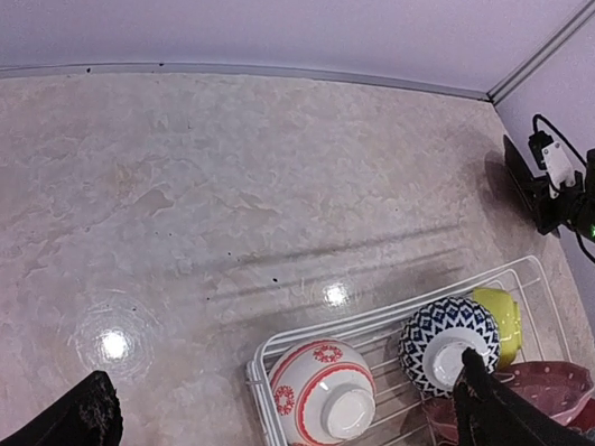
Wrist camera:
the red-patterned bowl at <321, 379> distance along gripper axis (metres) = 0.145
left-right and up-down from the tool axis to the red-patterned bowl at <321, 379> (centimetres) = 3.5 to the right and 18.2 down
